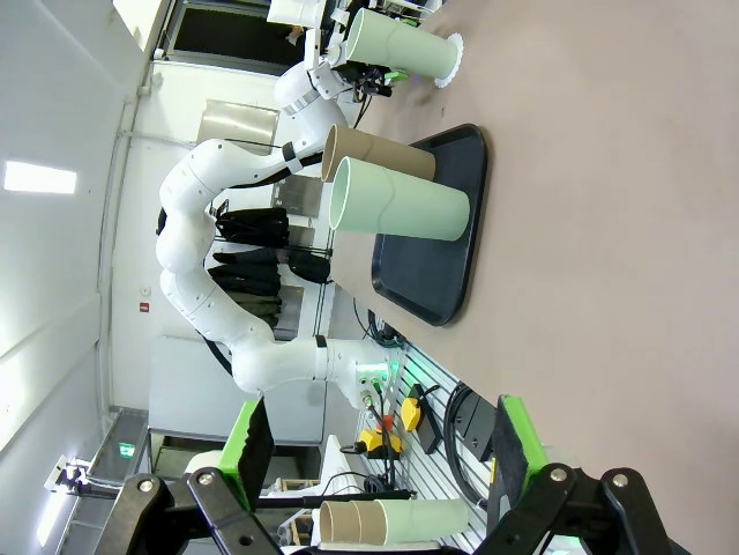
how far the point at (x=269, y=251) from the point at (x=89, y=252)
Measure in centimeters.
Straight line: 182.8 centimeters.
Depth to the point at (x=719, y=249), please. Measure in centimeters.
Roughly 19.8 centimeters.
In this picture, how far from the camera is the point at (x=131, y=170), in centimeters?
The camera is 384.7 centimeters from the point at (x=131, y=170).
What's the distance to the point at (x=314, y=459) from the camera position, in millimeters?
It's about 4643 millimeters away.
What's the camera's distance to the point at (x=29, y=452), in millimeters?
Depth: 2086 millimeters.
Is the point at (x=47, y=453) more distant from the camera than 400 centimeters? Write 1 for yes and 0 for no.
0
